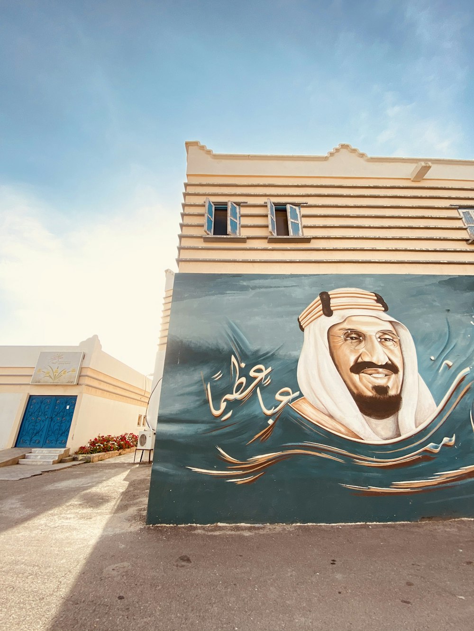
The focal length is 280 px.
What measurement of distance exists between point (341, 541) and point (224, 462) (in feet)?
7.03

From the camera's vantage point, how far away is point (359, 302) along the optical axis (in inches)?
247

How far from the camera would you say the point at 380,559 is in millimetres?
3678

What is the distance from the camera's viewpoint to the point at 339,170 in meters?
7.97

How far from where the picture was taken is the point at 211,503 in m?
4.86

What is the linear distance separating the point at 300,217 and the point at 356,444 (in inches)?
213

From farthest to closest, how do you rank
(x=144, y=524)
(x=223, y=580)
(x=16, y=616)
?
1. (x=144, y=524)
2. (x=223, y=580)
3. (x=16, y=616)

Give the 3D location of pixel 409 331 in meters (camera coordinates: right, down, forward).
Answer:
(3.81, 0.36, 6.10)

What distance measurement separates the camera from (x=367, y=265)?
6.72 m

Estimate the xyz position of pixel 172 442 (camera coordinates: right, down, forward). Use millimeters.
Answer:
(-1183, 2339, 5090)

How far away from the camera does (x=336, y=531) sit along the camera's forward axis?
458cm

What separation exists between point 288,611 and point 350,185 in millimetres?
8674

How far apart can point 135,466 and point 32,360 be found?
7488mm

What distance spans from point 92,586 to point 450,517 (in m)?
5.88

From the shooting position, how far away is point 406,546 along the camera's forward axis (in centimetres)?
407

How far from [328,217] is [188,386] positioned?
5.53 metres

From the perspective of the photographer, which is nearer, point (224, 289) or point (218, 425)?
point (218, 425)

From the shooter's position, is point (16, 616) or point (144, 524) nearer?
point (16, 616)

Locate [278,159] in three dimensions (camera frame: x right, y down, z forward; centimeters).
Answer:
(120, -452, 798)

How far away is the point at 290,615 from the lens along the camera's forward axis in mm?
2654

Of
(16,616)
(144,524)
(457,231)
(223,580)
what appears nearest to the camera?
(16,616)

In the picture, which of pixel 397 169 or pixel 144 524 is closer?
pixel 144 524

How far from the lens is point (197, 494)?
4.88 meters
